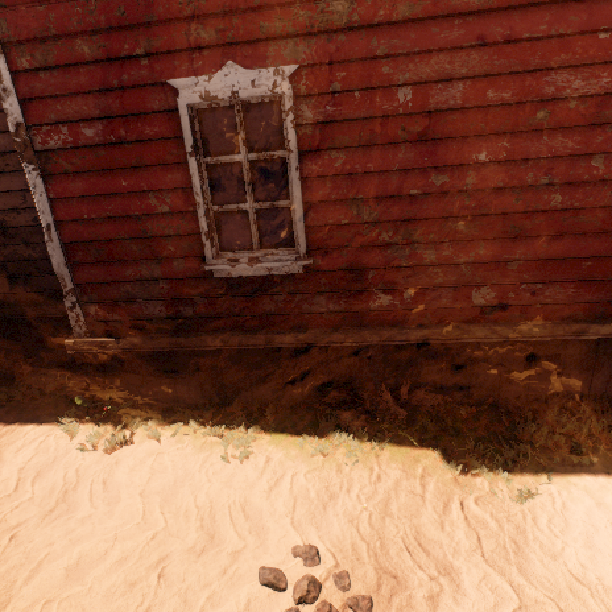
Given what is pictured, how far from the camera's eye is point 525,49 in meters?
3.03

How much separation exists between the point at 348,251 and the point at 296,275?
0.54m

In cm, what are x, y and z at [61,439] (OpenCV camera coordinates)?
(-263, 142, 454)

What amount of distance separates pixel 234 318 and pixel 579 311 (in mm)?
3182

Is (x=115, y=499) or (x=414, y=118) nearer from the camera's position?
(x=414, y=118)

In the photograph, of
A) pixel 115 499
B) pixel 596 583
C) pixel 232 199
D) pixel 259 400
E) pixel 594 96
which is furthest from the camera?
pixel 232 199

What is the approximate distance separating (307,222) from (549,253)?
2.08 metres

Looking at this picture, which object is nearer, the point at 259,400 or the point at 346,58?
the point at 346,58

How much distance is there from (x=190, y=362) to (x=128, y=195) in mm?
1859

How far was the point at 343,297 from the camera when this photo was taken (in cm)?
400

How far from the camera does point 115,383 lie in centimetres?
480

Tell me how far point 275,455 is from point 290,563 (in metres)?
1.07

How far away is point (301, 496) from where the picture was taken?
3709 mm

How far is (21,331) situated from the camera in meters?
5.71

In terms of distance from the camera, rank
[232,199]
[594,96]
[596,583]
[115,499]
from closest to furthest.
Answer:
[596,583] < [594,96] < [115,499] < [232,199]

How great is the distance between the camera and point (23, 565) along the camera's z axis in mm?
3312

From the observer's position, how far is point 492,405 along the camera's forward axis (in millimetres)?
4517

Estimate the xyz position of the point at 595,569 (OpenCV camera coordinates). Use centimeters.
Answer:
(192, 174, 302)

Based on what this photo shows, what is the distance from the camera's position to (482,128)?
10.7 ft

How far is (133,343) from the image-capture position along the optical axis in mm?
4285

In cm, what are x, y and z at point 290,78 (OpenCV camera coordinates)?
(-12, -180, 321)

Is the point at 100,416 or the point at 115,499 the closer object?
the point at 115,499

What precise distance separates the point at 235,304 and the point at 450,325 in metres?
2.05
